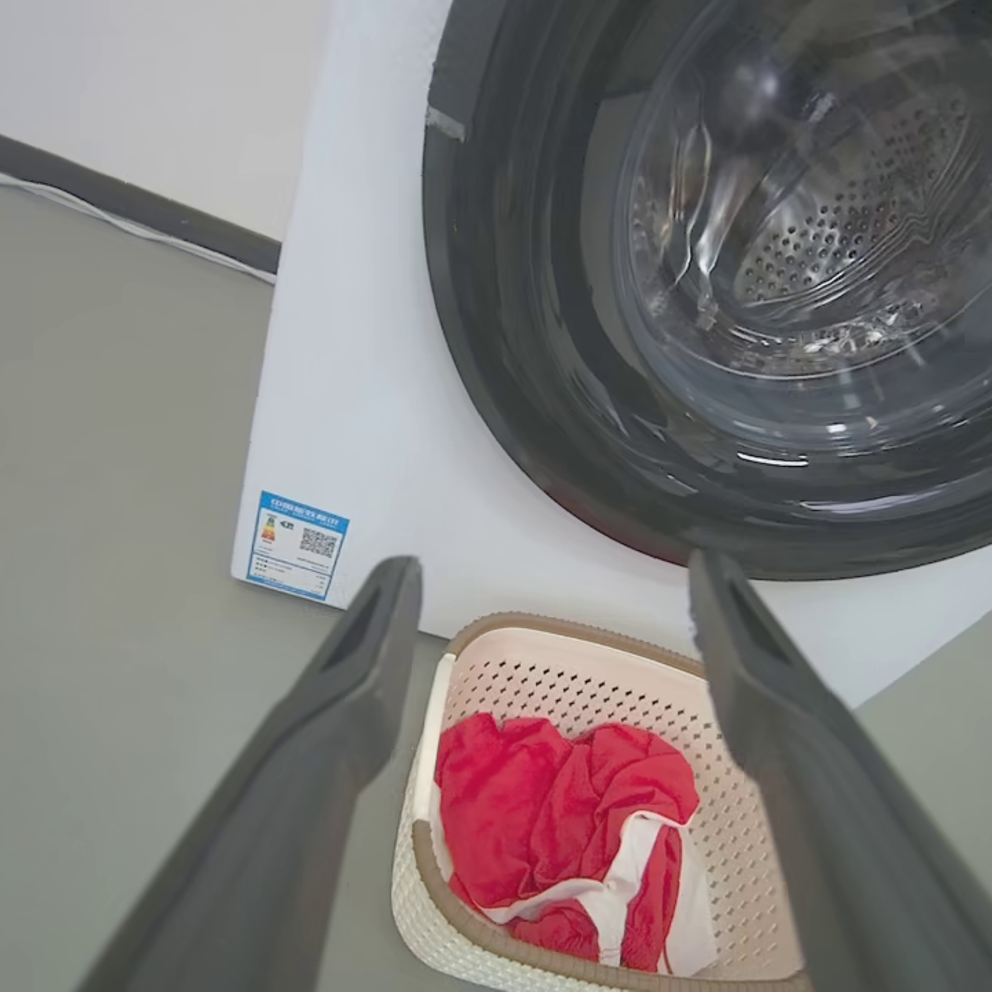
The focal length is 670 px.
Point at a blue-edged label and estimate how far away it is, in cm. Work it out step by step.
Location: (301, 532)
Opposite edges: (254, 535), (338, 559)
Apparent size = sqrt((338 - 254)^2 + (559 - 535)^2) = 87 px
True size ≈ 7.1 cm
Distance = focal length * true size / apparent size = 670 * 7.1 / 87 = 54.7 cm
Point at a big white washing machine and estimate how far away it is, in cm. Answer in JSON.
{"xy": [779, 280], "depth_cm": 43.5}
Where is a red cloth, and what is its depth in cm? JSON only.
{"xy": [540, 794], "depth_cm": 50.8}
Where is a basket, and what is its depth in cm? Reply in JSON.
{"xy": [528, 666], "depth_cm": 51.8}
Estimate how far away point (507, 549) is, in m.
0.555
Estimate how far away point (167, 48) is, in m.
0.945
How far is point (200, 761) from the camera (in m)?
0.469
